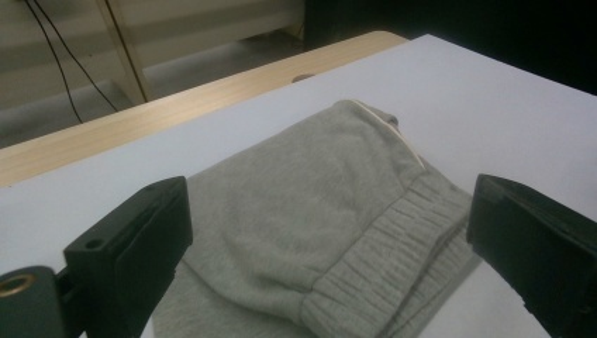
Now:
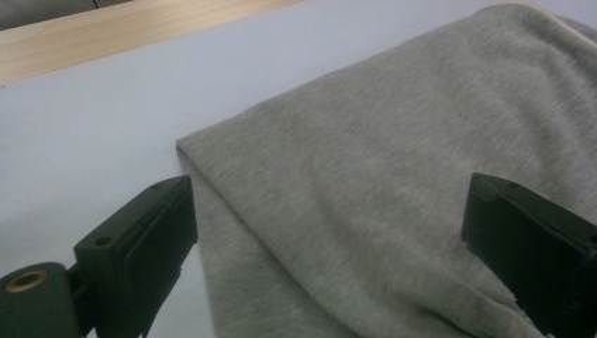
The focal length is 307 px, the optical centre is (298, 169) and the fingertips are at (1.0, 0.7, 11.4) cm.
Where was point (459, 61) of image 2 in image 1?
[315, 137]
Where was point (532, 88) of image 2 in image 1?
[352, 149]
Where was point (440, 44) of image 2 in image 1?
[305, 128]
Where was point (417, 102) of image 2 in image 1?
[289, 165]
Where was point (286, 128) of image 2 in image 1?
[204, 191]
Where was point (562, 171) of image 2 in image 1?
[364, 195]
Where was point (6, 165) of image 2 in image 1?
[10, 238]
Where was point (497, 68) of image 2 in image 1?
[336, 139]
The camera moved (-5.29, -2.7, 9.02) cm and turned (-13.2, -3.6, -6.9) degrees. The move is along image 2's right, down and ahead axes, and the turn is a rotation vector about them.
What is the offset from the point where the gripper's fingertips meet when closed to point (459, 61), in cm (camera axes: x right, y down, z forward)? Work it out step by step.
In image 1: (315, 137)
Lens distortion: small
Without the rotation = (315, 137) rotated by (13.2, 3.6, 6.9) degrees = (344, 66)
Shift in x = 344 − 459 = -115 px
Pixels from centre = 344 − 298 = 46 px
Depth = (focal length × move right − pixels from centre × move ahead) / shift = (307 × (-5.29) − 46 × 9.02) / (-115) = (-1624.03 − 414.92) / (-115) = -2038.95 / (-115) = 17.7 cm
Right of the camera = (x − centre x) × depth / focal length = (459 − 298) × 17.7 / 307 = 9.3 cm
Down from the camera = (y − centre y) × depth / focal length = (61 − 169) × 17.7 / 307 = -6.2 cm
Offset = (right, down, depth) − fingertips = (9.3, -6.2, 17.7) − (1.0, 0.7, 11.4) = (8.3, -6.9, 6.3) cm
If I closed now, would that point be between the fingertips? no
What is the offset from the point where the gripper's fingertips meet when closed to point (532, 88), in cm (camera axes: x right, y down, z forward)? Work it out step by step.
In image 1: (352, 149)
Lens distortion: small
Without the rotation = (352, 149) rotated by (13.2, 3.6, 6.9) degrees = (381, 83)
Shift in x = 381 − 532 = -151 px
Pixels from centre = 381 − 298 = 83 px
Depth = (focal length × move right − pixels from centre × move ahead) / shift = (307 × (-5.29) − 83 × 9.02) / (-151) = (-1624.03 − 748.66) / (-151) = -2372.69 / (-151) = 15.7 cm
Right of the camera = (x − centre x) × depth / focal length = (532 − 298) × 15.7 / 307 = 12.0 cm
Down from the camera = (y − centre y) × depth / focal length = (88 − 169) × 15.7 / 307 = -4.1 cm
Offset = (right, down, depth) − fingertips = (12.0, -4.1, 15.7) − (1.0, 0.7, 11.4) = (11.0, -4.8, 4.3) cm
If I closed now, would that point be between the fingertips? no
